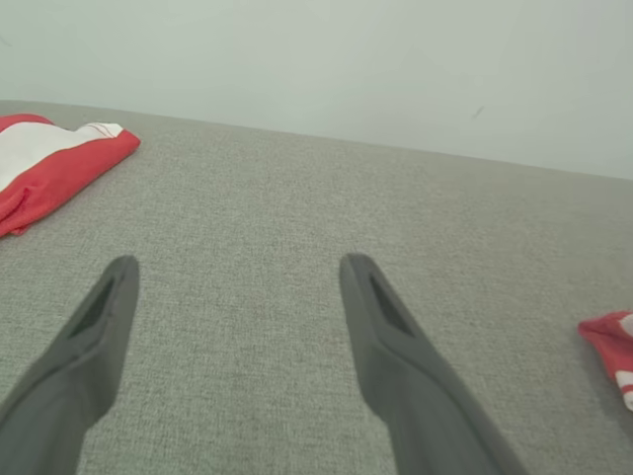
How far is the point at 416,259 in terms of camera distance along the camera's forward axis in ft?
0.96

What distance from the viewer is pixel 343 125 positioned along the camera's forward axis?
0.61 meters

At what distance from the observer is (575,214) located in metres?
0.39

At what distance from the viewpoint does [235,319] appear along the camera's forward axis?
0.733 feet

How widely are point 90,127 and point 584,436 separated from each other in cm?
33.5

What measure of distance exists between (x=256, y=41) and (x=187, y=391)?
46.0 cm

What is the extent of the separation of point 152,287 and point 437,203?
21.4cm

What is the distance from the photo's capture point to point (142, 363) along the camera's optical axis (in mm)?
193

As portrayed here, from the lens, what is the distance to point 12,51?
1.695 feet

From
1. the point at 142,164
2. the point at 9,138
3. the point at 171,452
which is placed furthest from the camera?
the point at 142,164

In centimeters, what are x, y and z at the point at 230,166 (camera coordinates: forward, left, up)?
(34.9, 6.2, 5.2)

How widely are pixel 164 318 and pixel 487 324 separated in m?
0.16

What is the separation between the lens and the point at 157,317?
21.4 cm

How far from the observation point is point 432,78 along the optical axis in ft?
1.96

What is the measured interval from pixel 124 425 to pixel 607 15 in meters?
0.65

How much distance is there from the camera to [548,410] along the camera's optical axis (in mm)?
224

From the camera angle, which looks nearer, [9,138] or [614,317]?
[614,317]

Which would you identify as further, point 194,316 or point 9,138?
point 9,138

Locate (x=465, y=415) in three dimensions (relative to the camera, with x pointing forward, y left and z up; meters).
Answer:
(0.072, -0.021, -0.025)

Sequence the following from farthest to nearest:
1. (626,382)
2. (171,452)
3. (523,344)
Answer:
(523,344)
(626,382)
(171,452)

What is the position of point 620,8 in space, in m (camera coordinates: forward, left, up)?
(0.583, -0.329, 0.250)

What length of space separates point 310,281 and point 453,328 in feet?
0.24

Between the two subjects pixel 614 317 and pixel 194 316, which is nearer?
pixel 194 316
